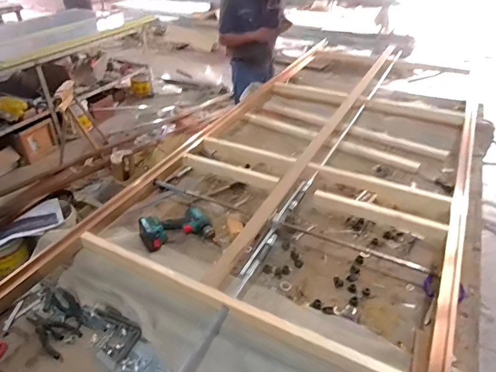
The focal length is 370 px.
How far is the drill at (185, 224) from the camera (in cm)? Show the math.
Opposite edges: (139, 235), (211, 221)
Real size ≈ 24.3 cm
Size in the image = √((211 - 139)² + (235 - 221)²) = 73 px
Distance from the camera = focal length · real size / size in the image = 370 · 24.3 / 73 = 123.2 cm
